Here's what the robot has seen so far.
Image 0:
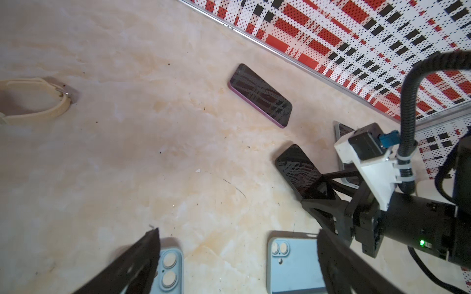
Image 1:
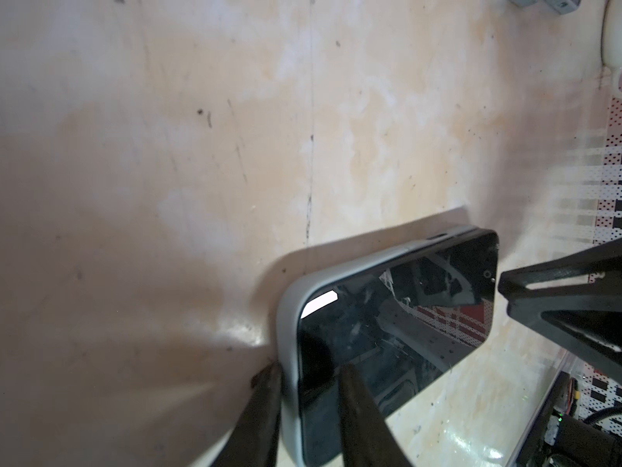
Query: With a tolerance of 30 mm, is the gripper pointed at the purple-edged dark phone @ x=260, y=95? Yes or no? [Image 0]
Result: No.
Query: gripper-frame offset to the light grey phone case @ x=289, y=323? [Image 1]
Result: You'd move 6 mm to the left, 22 mm up and 4 mm forward.
